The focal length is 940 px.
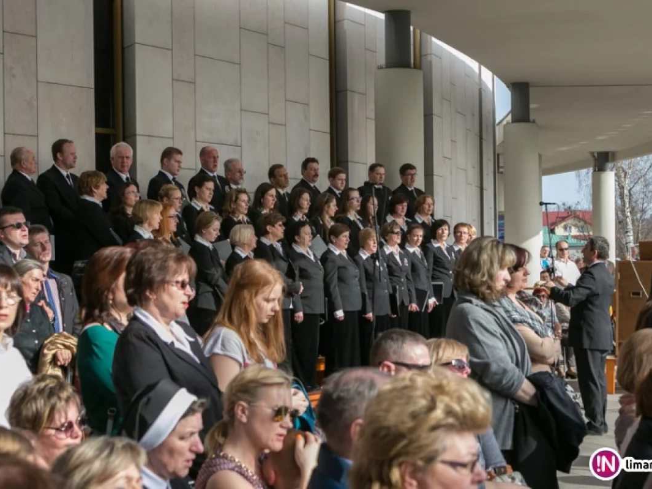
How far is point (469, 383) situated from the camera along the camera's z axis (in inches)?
84.6

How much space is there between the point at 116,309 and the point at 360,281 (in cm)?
654

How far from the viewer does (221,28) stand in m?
12.2

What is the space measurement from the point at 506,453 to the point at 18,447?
101 inches

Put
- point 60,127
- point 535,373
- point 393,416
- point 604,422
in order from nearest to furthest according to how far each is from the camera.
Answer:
point 393,416 → point 535,373 → point 604,422 → point 60,127

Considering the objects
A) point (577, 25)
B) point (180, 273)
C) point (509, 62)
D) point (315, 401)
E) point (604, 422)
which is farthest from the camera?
point (509, 62)

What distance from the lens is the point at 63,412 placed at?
3.09 m

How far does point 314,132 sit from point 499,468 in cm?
1032

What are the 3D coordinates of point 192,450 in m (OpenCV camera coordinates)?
(-0.40, 0.61, 2.78)

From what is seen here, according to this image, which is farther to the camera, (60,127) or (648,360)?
(60,127)

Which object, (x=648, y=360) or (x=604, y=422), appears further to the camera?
(x=604, y=422)

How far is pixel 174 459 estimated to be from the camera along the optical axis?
273cm

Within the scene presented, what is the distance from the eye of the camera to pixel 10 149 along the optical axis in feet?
31.6

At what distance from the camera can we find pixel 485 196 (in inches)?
846

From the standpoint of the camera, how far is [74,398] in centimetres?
318

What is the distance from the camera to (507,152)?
18.5m

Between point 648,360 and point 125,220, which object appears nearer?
point 648,360

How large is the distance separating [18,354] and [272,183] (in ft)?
23.5

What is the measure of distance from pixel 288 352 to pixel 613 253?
86.8 ft

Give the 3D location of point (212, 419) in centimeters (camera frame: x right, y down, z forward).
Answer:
(-43, 67, 356)

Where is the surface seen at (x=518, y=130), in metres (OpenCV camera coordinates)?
(3.75, -2.23, 18.22)

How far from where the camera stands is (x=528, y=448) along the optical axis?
4199 mm

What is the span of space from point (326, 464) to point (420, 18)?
11.1 meters
